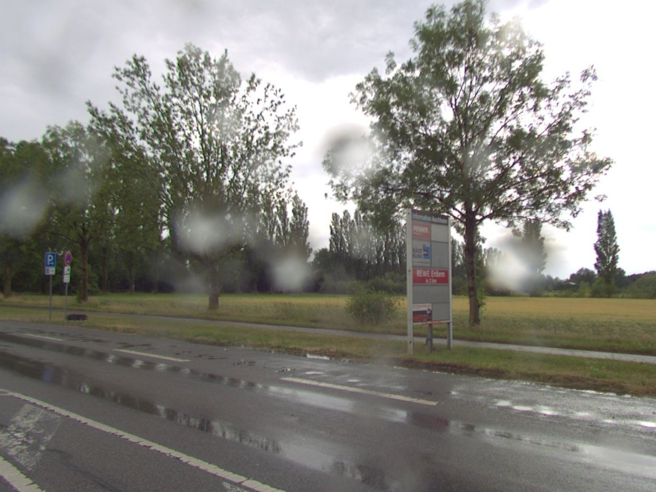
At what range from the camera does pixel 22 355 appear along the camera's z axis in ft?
35.8

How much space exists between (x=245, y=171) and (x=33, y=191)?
64.0 ft

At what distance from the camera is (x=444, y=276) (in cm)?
1281

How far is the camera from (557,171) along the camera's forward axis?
49.9 ft

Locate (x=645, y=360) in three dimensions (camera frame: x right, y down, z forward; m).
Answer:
(6.71, 2.35, 10.78)

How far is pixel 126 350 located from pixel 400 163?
10996mm

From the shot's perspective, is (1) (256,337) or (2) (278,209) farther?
(2) (278,209)

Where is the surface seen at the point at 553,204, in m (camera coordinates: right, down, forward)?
(8.11, -1.42, 18.65)

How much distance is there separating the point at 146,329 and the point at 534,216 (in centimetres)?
1480

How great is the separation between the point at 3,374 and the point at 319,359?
693cm

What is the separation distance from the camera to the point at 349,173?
18.4 m

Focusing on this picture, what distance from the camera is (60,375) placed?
22.0 meters

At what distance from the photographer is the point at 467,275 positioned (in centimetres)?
1893

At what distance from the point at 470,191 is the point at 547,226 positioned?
379cm

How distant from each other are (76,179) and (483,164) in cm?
2701

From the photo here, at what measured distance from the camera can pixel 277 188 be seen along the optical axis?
32.8 metres

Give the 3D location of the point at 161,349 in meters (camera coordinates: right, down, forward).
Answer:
(-4.20, 2.54, 13.08)

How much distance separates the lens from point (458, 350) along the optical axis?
41.3ft

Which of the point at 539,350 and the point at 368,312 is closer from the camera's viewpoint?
the point at 539,350

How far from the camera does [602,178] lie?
50.1 ft

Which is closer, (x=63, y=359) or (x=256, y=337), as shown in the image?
(x=63, y=359)

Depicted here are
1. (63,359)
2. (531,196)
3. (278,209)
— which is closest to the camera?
(63,359)

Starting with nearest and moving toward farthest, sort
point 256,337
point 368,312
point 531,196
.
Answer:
point 256,337, point 531,196, point 368,312
